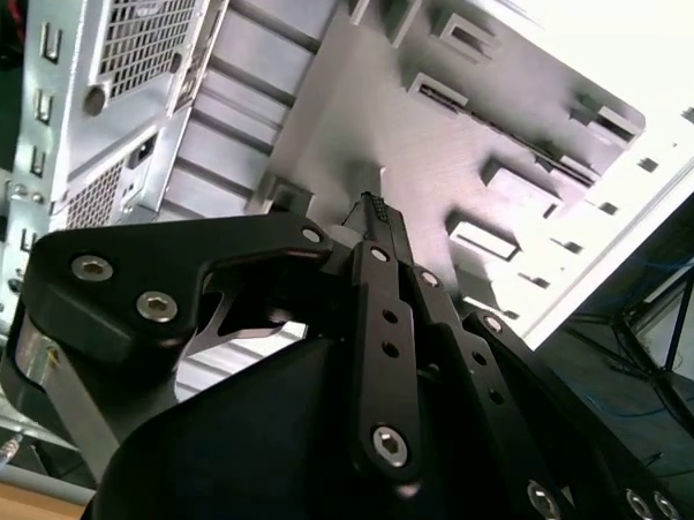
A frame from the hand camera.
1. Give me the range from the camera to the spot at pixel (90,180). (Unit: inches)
7.5 in
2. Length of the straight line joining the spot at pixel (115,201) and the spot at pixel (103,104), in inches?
5.3 in
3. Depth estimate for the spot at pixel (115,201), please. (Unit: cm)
28.9 cm
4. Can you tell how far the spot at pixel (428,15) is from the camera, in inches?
10.9 in
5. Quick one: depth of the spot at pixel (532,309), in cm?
40.2 cm
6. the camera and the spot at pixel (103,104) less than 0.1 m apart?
no
